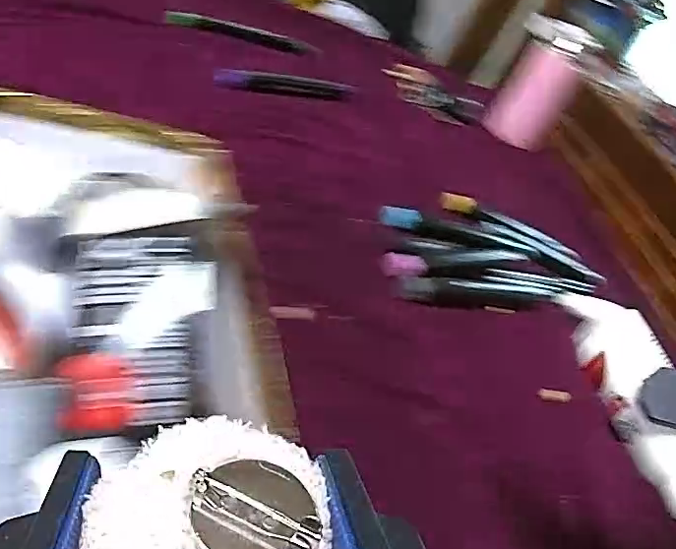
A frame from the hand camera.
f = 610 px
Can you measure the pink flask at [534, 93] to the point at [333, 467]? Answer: ~28 in
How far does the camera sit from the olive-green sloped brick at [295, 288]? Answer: not in view
